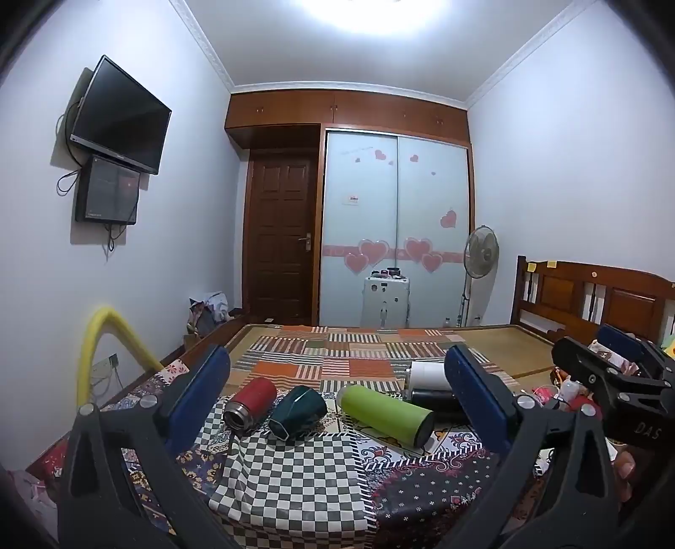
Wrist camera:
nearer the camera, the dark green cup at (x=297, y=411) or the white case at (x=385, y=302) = the dark green cup
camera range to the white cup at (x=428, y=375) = 44.7 centimeters
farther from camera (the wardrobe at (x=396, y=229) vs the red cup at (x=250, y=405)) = the wardrobe
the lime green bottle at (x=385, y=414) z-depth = 35.7 centimeters
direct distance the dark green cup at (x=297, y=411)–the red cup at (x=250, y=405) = 8.1 centimeters
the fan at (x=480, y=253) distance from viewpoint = 182.4 centimeters
